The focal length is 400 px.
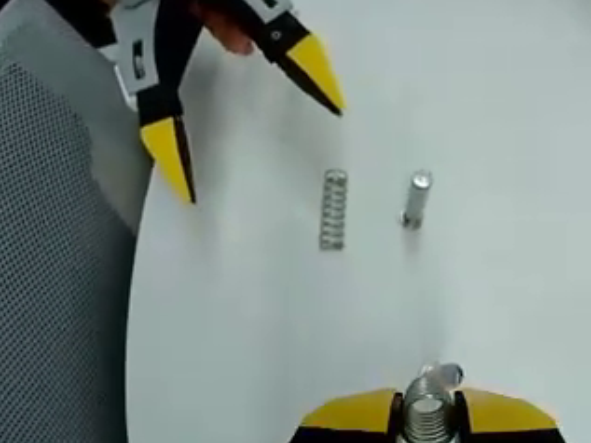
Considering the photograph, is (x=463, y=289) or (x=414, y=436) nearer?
(x=414, y=436)

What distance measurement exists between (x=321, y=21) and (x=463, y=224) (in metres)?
0.23

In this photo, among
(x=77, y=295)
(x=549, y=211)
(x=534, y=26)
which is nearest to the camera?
(x=549, y=211)

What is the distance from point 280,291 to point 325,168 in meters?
0.09

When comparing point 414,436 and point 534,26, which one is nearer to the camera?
point 414,436

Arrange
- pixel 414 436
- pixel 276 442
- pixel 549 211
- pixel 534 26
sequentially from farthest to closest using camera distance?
1. pixel 534 26
2. pixel 549 211
3. pixel 276 442
4. pixel 414 436

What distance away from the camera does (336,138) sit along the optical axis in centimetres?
28.6

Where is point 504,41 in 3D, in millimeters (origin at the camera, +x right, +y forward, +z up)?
(184, 304, 172)

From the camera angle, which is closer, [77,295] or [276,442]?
[276,442]

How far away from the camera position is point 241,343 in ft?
0.79

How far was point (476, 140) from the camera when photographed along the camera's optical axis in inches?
10.53

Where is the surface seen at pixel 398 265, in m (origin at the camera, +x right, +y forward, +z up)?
(0.064, 0.242, -0.028)

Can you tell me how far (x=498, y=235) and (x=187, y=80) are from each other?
292 millimetres

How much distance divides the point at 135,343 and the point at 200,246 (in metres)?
0.08

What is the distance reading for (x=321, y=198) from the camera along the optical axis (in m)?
0.27

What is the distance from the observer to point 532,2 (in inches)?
12.75

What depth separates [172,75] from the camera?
0.699 feet

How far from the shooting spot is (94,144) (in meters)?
0.28

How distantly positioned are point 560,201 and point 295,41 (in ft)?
0.70

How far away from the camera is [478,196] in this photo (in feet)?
0.82

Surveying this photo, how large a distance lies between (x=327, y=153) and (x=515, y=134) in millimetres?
146

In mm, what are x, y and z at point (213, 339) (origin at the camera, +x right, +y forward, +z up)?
(-56, 245, -74)

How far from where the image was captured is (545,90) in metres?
0.28
